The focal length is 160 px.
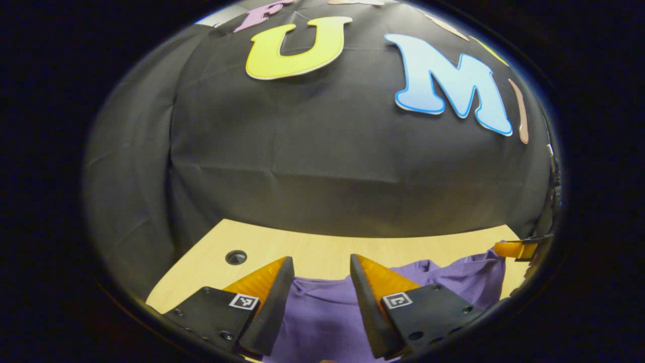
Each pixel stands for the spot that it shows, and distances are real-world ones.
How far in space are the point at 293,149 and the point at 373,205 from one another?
0.852 ft

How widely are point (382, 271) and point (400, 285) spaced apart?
0.079ft

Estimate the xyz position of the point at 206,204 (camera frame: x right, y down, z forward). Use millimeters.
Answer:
(-483, 92, 545)

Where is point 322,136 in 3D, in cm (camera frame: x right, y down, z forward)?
(0.2, -12.7, 35.5)

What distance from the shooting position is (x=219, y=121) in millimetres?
388

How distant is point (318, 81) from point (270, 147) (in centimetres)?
22.4

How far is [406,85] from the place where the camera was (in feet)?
0.859

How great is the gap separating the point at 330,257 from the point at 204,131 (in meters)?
0.582

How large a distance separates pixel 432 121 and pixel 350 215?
34.5 centimetres

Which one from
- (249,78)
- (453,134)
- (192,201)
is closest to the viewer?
(453,134)

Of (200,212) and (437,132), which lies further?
(200,212)

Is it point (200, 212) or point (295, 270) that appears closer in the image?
point (295, 270)

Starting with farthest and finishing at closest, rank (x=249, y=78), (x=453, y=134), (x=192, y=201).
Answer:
(x=192, y=201)
(x=249, y=78)
(x=453, y=134)

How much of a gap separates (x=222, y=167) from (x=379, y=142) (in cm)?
46.9

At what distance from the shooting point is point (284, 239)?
0.432m

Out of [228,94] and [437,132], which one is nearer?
[437,132]

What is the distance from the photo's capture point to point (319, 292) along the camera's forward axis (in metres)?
0.258

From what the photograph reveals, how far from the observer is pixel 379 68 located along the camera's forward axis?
260mm

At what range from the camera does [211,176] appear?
476 mm

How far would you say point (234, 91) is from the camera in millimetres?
341

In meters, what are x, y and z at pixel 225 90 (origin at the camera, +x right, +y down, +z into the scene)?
(-0.290, -0.324, 0.339)

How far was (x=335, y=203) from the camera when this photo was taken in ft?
1.366

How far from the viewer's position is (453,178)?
0.318 m
